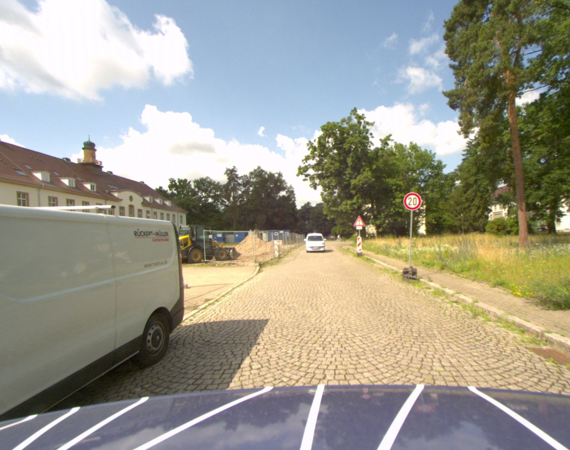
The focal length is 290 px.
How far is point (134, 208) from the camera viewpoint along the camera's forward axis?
215ft

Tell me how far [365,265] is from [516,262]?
7.67 metres

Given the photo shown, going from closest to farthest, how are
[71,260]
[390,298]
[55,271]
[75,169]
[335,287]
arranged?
[55,271]
[71,260]
[390,298]
[335,287]
[75,169]

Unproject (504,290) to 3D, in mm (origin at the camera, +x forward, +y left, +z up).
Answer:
(6753, -5648, -1671)

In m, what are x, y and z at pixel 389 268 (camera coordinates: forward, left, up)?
(13.88, -5.29, -2.15)

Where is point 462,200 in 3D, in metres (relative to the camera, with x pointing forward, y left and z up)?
(65.52, -42.79, 5.85)

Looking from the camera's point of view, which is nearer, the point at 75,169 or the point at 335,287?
the point at 335,287

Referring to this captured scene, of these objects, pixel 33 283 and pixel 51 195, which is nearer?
pixel 33 283

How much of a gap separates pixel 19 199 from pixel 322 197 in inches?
1527

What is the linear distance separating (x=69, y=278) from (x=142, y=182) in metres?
87.9

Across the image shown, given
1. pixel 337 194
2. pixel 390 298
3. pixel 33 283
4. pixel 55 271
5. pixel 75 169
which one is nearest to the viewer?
pixel 33 283

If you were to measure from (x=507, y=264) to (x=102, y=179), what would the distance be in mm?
70792

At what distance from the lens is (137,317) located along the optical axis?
3700 millimetres

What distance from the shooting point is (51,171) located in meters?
51.9

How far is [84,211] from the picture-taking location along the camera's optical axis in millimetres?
52801

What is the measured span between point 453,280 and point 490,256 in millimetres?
3334

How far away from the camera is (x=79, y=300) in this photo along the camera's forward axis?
9.62 ft

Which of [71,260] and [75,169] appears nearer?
[71,260]

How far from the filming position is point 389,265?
15.0m

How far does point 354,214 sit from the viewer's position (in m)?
37.2

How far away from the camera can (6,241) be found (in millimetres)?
2415

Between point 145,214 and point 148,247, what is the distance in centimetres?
7065

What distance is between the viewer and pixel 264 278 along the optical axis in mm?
12474
